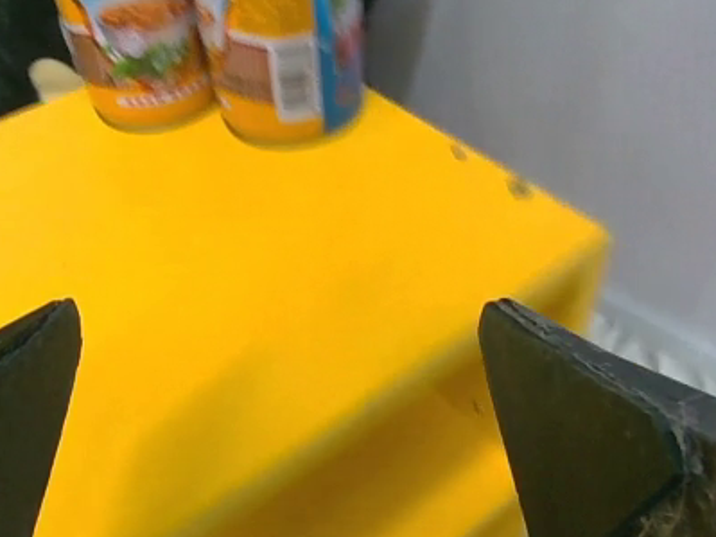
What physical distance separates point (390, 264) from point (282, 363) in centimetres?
5.4

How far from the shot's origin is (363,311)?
231mm

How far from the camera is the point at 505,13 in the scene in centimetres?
60.9

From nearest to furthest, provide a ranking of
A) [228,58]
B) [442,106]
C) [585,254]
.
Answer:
1. [585,254]
2. [228,58]
3. [442,106]

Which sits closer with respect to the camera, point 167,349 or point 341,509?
point 167,349

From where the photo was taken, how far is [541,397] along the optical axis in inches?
4.79

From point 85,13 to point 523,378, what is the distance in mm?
237

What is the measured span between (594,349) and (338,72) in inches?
7.68

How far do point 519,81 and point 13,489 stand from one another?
0.60 metres

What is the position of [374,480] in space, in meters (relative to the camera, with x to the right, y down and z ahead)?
(0.007, 0.105, 0.358)

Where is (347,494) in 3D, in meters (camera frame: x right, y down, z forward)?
(-0.006, 0.111, 0.352)

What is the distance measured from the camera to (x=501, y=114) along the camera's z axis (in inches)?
26.48

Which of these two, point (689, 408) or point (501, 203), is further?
point (501, 203)

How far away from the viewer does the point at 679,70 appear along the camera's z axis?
0.54m

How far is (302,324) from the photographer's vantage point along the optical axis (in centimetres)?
22.8

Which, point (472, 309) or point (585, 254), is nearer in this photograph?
point (472, 309)

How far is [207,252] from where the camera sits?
25.4cm

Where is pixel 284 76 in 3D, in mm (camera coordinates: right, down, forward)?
(-29, -76, 273)

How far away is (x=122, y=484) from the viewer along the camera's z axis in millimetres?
188

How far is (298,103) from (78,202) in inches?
3.90

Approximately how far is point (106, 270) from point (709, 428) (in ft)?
0.69

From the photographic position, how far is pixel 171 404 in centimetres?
20.6

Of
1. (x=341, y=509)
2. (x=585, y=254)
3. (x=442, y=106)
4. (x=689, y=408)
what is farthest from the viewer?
(x=442, y=106)
